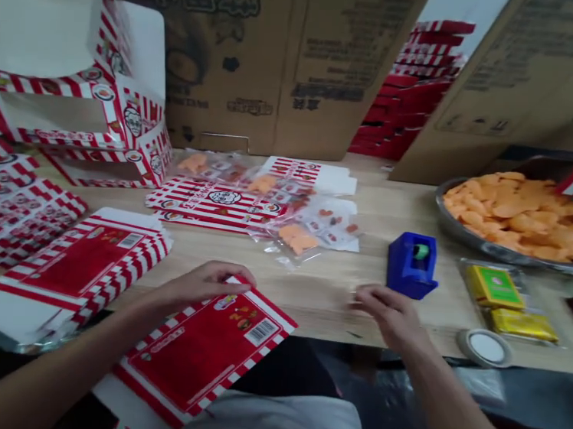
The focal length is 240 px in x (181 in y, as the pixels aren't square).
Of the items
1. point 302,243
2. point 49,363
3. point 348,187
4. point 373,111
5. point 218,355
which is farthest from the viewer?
point 373,111

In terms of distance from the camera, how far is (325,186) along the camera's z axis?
0.674 m

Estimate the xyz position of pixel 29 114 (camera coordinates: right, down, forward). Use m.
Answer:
(-0.521, -0.267, 0.478)

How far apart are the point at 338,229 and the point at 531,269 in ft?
1.367

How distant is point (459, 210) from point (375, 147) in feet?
1.364

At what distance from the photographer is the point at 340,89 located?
0.621 m

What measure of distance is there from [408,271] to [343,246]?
0.131m

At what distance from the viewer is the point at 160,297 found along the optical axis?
0.252 meters

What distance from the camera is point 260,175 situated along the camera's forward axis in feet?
2.166

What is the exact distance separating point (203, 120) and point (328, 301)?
681 millimetres

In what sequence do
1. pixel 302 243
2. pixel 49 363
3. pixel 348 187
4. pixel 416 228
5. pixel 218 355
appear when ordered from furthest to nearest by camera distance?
pixel 348 187 > pixel 416 228 > pixel 302 243 > pixel 218 355 > pixel 49 363

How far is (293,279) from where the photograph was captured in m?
0.430

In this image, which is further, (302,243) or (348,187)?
(348,187)

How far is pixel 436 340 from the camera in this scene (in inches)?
14.77

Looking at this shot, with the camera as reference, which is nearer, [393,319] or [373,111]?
[393,319]

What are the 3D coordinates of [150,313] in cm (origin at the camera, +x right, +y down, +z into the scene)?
(-15.6, 15.1, 24.9)

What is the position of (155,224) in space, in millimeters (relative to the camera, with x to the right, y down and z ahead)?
(-254, 26, 446)

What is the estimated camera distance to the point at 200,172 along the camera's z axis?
0.624 meters

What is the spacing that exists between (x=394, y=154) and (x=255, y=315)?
817 millimetres

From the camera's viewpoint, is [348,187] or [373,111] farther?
[373,111]

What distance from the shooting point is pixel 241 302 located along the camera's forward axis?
30.6cm

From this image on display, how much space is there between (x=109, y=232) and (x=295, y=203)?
1.305 ft

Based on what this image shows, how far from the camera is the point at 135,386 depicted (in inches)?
9.36
